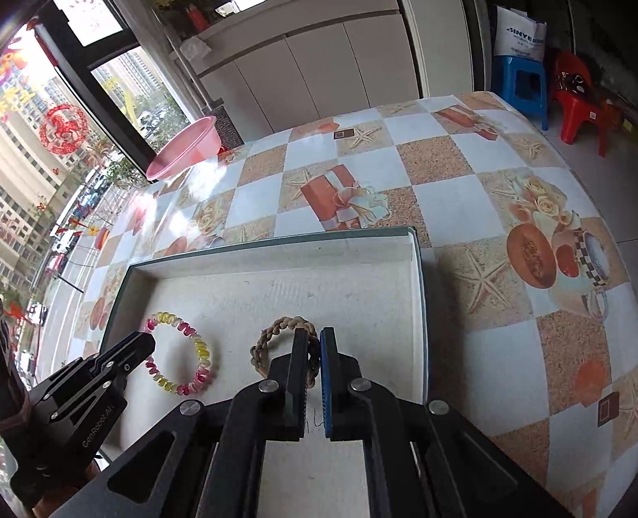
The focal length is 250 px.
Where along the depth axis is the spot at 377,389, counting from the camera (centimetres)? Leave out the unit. 7.4
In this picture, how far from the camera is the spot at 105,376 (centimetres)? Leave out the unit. 11.2
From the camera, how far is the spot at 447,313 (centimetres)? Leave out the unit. 14.1
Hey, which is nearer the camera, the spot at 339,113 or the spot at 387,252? spot at 387,252
